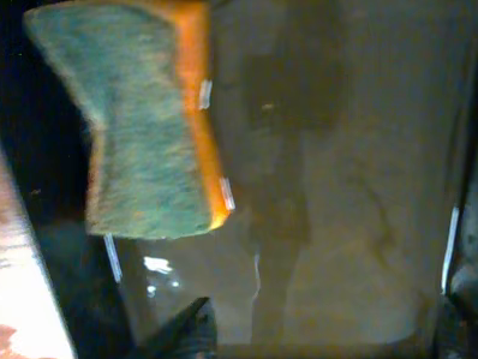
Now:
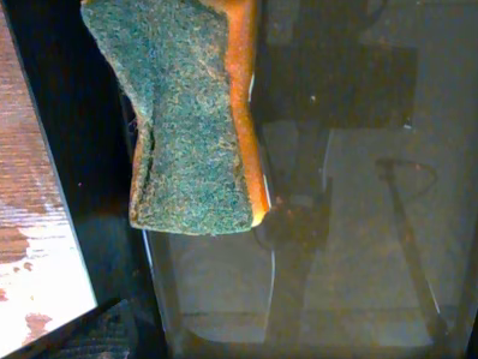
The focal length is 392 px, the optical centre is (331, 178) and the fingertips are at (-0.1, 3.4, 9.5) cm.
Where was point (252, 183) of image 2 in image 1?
[210, 186]
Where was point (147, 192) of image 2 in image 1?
[105, 198]
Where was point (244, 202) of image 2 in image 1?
[203, 205]
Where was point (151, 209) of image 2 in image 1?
[111, 214]
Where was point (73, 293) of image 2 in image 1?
[39, 302]
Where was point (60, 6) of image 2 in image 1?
[6, 17]
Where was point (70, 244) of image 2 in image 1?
[32, 252]
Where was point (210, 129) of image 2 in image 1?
[166, 134]
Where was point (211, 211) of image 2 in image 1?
[170, 215]
